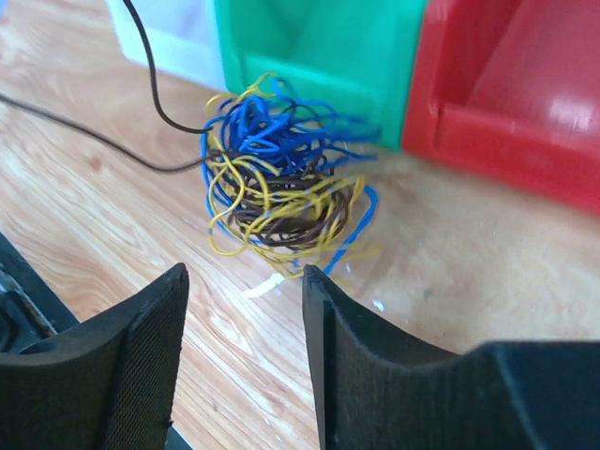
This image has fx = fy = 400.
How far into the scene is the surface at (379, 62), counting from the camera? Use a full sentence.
Looking through the camera, the surface at (379, 62) is about 25.1 centimeters away.
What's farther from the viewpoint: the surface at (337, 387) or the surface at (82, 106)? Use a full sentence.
Comparing the surface at (82, 106) and the surface at (337, 387), the more distant object is the surface at (82, 106).
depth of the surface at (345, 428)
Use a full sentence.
The surface at (345, 428) sits 7.7 centimeters from the camera.
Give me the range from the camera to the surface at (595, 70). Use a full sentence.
From the lens, the surface at (595, 70) is about 20.2 centimeters away.
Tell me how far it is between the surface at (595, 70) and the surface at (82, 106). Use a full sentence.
Measured point to point, the surface at (595, 70) and the surface at (82, 106) are 39.6 centimeters apart.
